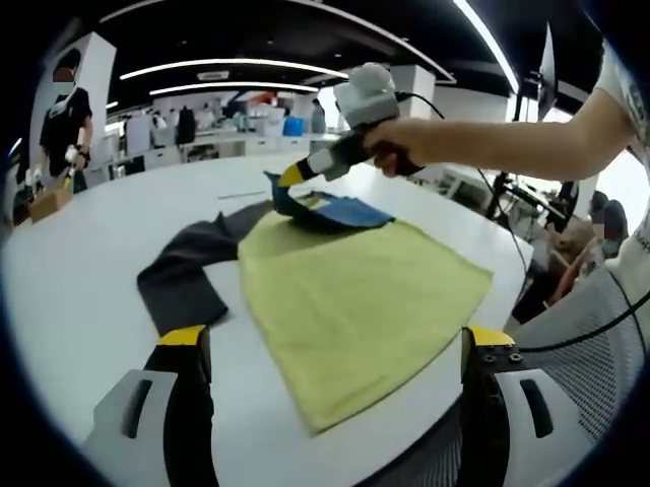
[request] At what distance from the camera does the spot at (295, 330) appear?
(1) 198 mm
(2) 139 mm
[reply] (1)
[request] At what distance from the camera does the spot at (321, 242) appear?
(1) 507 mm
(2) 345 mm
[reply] (2)
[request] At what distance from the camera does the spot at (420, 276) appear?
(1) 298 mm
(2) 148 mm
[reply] (1)
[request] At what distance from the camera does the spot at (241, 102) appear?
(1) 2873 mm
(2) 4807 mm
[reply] (2)
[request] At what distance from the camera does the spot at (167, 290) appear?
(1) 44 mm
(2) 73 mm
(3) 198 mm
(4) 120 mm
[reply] (3)
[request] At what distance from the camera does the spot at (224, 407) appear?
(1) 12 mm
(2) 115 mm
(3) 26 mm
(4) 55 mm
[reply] (2)
